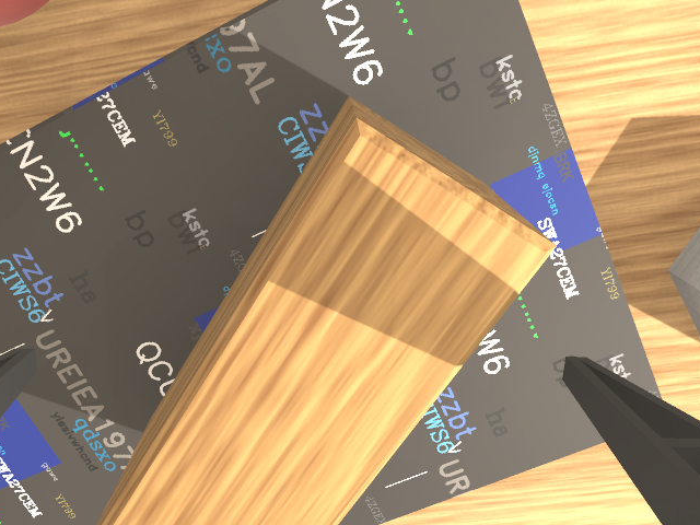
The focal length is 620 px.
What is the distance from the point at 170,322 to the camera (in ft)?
0.446

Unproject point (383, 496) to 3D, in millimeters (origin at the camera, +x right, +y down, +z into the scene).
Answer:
(8, 56, 151)

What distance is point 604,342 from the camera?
5.50 inches

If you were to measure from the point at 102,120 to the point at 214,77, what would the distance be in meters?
0.025

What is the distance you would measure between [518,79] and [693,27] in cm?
4.0

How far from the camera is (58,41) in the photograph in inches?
5.03

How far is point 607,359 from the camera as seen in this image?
0.141 m

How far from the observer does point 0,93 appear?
131 mm

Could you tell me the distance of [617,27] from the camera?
13.0 centimetres

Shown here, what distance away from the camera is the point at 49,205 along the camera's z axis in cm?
12.7

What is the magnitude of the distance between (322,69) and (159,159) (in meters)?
0.037

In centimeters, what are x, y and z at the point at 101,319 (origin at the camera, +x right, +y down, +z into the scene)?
(-5.5, 1.3, 13.5)

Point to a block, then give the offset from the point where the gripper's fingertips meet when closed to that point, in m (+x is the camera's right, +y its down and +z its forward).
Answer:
(331, 336), offset (0.006, -0.006, -0.015)

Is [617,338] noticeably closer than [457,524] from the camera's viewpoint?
Yes

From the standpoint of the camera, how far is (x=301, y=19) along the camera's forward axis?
0.117 m

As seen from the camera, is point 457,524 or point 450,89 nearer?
point 450,89

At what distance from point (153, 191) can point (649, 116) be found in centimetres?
10.5

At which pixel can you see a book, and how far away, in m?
(178, 219), 0.129 m
